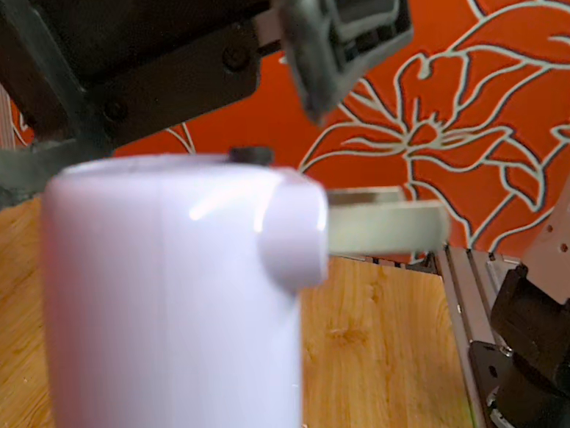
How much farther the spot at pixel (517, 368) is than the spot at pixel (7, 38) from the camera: 364 millimeters.
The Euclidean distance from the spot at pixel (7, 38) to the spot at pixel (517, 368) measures 482 millimeters.
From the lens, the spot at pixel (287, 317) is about 71 millimeters away.
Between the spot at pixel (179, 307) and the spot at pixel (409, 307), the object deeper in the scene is the spot at pixel (409, 307).
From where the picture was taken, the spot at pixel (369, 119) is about 741 millimeters away.
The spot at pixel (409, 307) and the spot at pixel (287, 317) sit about 598 millimeters from each other.
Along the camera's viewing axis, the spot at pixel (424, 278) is 705 millimeters out.
